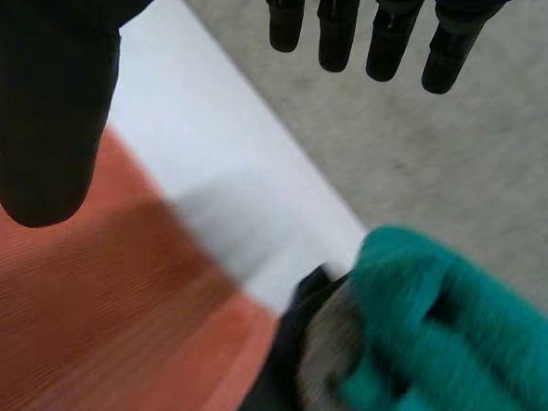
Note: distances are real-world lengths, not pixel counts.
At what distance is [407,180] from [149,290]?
457 mm

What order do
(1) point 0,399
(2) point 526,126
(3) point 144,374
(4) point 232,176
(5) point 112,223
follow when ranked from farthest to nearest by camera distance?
(2) point 526,126 > (4) point 232,176 > (5) point 112,223 > (3) point 144,374 > (1) point 0,399

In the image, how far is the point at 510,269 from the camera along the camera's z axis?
551 mm

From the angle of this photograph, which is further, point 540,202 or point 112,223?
point 540,202

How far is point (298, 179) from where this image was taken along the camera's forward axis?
0.526 m

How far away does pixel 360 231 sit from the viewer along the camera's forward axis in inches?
23.31

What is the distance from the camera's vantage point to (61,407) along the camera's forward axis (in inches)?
6.28

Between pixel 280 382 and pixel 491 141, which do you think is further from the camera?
pixel 491 141

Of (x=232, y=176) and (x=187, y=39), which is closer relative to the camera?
(x=232, y=176)

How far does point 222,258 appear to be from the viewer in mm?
297

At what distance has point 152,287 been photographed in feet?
0.761

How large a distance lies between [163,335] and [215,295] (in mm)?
57

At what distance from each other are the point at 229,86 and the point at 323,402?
1.505 feet

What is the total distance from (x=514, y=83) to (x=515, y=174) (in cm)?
12.5

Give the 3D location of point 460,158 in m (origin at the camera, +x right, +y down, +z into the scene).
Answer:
(0.273, -0.070, 0.536)

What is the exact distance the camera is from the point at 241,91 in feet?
1.868

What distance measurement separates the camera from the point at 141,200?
26.8 cm

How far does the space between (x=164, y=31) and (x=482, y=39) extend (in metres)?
0.428

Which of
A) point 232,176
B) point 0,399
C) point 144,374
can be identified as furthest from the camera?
point 232,176

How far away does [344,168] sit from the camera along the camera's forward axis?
23.81 inches

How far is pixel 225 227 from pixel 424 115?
37.3 cm

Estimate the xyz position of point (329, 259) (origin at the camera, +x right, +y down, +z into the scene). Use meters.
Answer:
(0.066, 0.064, 0.441)

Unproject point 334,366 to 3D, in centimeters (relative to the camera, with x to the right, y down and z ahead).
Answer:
(3.2, 8.4, 19.2)
